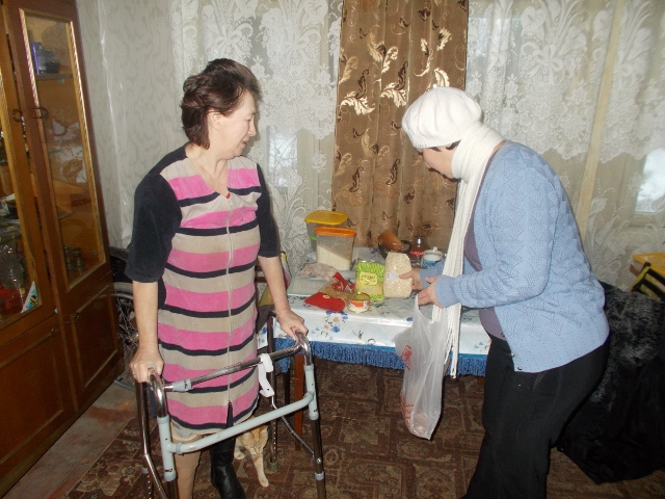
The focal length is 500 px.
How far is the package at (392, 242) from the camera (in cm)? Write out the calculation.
Opposite edges: (378, 235), (404, 248)
Real span ≈ 14.2 cm
Span in pixels = √((404 - 378)² + (248 - 235)²) = 29 px
Depth = focal length × real span / span in pixels = 500 × 14.2 / 29 = 244.8 cm
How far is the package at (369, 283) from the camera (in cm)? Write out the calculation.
Opposite edges: (371, 261), (372, 301)
Real span ≈ 16.9 cm
Span in pixels = √((372 - 371)² + (301 - 261)²) = 40 px
Depth = focal length × real span / span in pixels = 500 × 16.9 / 40 = 211.2 cm
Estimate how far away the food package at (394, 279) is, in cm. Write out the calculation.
Opposite edges: (399, 252), (396, 298)
Real span ≈ 19.1 cm
Span in pixels = √((399 - 396)² + (298 - 252)²) = 46 px
Depth = focal length × real span / span in pixels = 500 × 19.1 / 46 = 207.6 cm
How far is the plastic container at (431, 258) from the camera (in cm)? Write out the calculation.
Opposite edges: (421, 258), (443, 258)
Real span ≈ 10.5 cm
Span in pixels = 443 - 421 = 22 px
Depth = focal length × real span / span in pixels = 500 × 10.5 / 22 = 238.6 cm
